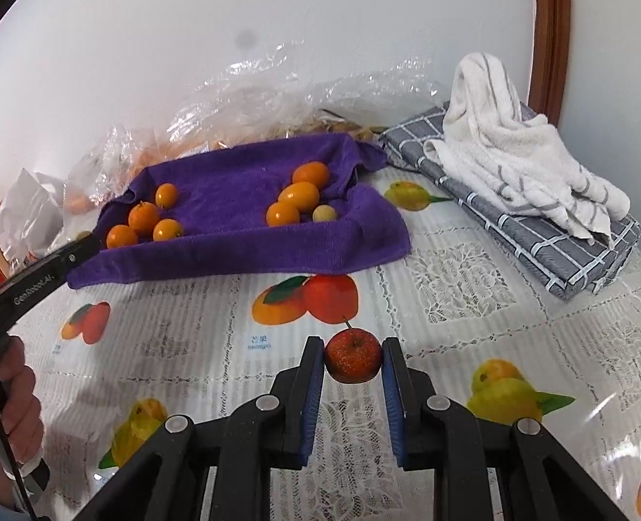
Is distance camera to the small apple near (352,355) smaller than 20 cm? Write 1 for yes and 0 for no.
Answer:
1
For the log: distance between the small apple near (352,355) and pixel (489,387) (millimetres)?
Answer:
117 mm.
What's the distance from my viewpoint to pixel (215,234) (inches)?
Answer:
9.7 in.
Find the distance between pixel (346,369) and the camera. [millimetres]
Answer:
107 mm.
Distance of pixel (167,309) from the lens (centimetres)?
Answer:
24.3 cm.
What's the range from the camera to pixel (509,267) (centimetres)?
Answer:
22.4 cm.
